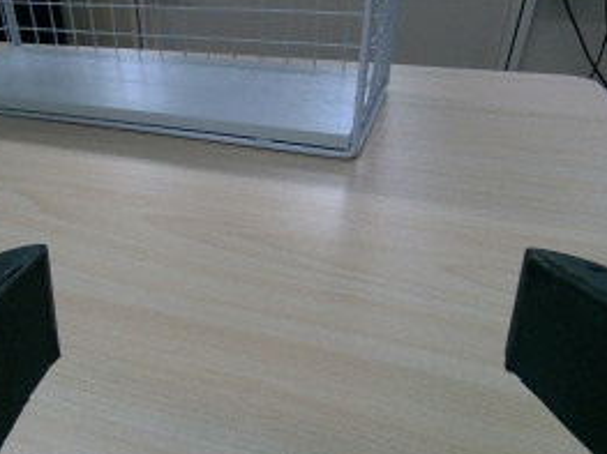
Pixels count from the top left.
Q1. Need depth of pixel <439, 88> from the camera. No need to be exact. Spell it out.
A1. Forty-five centimetres.

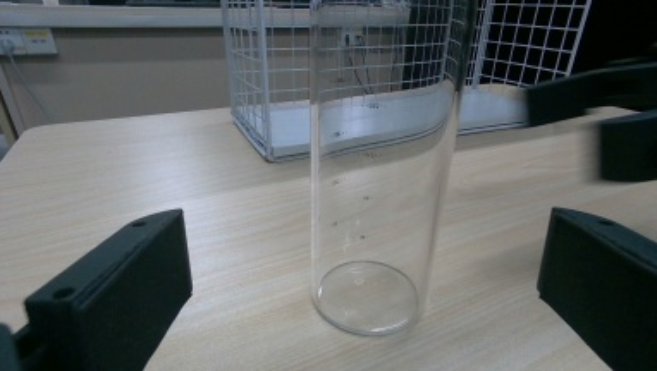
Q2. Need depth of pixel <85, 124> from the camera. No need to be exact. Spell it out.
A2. Forty-five centimetres.

